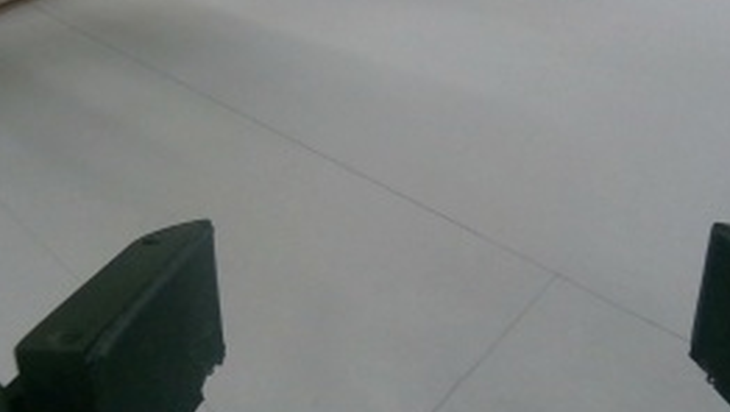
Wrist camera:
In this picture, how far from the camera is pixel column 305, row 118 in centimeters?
~26 cm.
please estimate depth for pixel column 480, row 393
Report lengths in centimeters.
~15 cm.
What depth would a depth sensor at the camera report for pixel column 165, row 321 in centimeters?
~8 cm.
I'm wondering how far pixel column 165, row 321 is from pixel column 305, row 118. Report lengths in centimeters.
~18 cm.
